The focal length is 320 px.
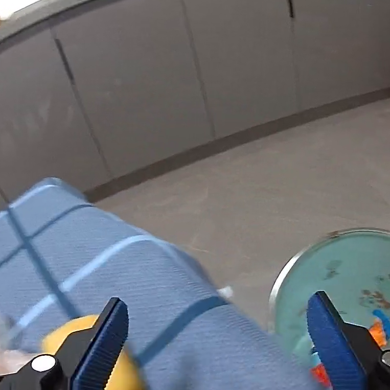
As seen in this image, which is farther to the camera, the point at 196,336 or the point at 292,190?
the point at 292,190

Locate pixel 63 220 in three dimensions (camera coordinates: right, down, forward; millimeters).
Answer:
(-146, 26, 331)

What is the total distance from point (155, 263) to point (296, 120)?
1210 mm

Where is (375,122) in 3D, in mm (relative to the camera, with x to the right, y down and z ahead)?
(809, -348, 1245)

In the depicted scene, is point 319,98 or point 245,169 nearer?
point 245,169

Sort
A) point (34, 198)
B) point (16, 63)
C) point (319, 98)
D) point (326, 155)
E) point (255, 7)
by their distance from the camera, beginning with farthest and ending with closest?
point (319, 98), point (326, 155), point (255, 7), point (16, 63), point (34, 198)

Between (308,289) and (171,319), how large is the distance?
0.23 metres

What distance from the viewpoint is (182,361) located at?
0.18 meters

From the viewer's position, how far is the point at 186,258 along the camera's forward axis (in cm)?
29.4

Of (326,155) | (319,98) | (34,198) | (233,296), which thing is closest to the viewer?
(34,198)

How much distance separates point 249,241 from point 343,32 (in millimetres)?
983

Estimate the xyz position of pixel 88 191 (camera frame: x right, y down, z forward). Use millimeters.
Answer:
(-410, -18, 1173)

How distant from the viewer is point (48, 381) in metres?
0.06

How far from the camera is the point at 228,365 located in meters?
0.17

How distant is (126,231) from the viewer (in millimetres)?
296

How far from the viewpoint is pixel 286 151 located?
3.949 feet

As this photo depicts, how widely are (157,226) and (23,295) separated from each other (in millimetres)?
792

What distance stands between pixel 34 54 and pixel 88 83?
0.21m

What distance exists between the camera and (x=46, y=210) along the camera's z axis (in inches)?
14.09

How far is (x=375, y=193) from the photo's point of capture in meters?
0.92

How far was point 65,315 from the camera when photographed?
0.740ft

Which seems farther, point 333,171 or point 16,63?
point 333,171

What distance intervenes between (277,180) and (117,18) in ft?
2.53
